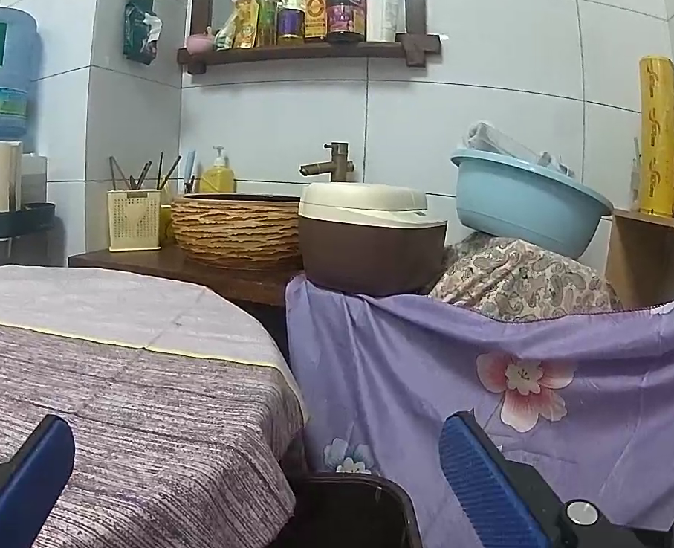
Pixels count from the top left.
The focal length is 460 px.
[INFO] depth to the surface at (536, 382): 55.7 cm.
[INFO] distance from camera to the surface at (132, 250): 106.6 cm.
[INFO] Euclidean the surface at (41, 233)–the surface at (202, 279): 52.2 cm.
